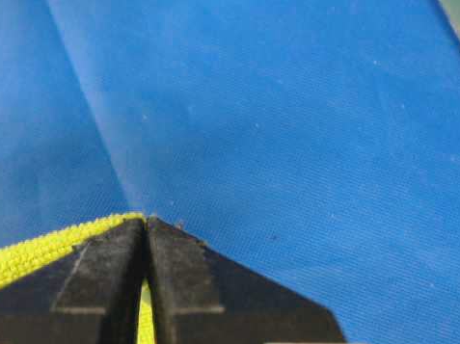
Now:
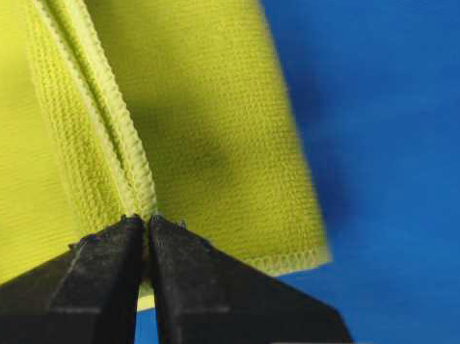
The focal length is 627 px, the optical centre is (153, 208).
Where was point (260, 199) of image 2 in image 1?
out of view
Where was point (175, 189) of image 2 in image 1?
out of view
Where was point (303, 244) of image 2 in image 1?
out of view
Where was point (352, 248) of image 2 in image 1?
out of view
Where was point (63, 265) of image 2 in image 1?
on the gripper
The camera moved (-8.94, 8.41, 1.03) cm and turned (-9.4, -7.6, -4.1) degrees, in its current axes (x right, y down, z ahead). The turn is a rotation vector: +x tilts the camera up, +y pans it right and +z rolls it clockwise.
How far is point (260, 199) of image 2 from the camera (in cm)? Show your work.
Match in image 1: out of view, so can't triangulate
Depth by eye ≈ 19.6 cm
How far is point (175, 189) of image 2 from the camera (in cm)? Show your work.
Match in image 1: out of view, so can't triangulate
Depth by eye ≈ 19.6 cm
